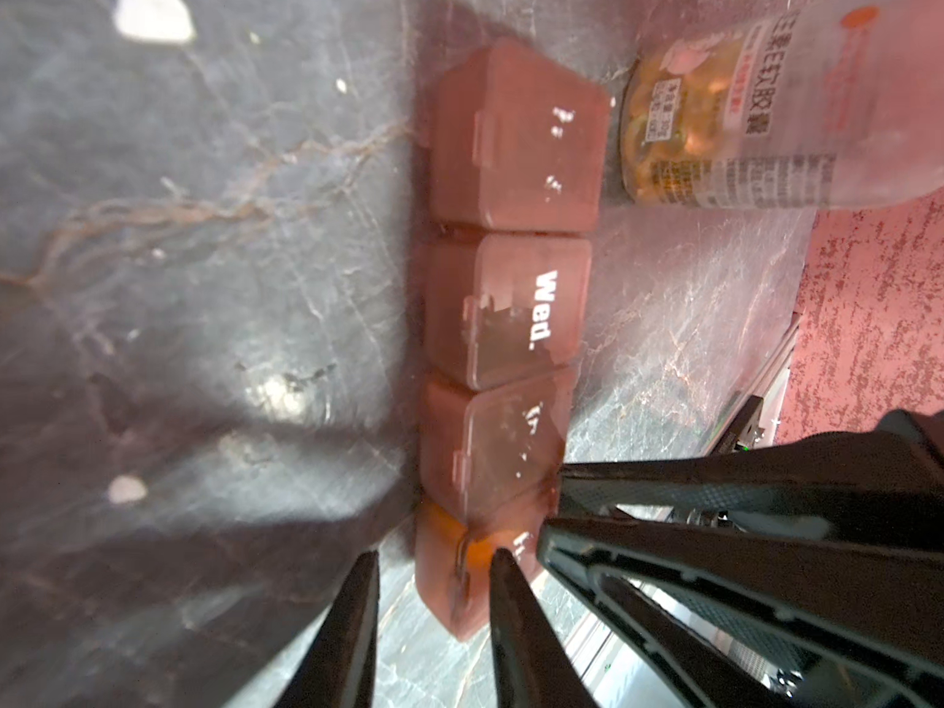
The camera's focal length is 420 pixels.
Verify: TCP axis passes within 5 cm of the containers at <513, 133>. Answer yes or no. No
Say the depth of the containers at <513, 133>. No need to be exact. Depth: 7 cm.
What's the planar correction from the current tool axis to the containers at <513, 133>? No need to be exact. The gripper should go 2 cm to the right and 9 cm up.
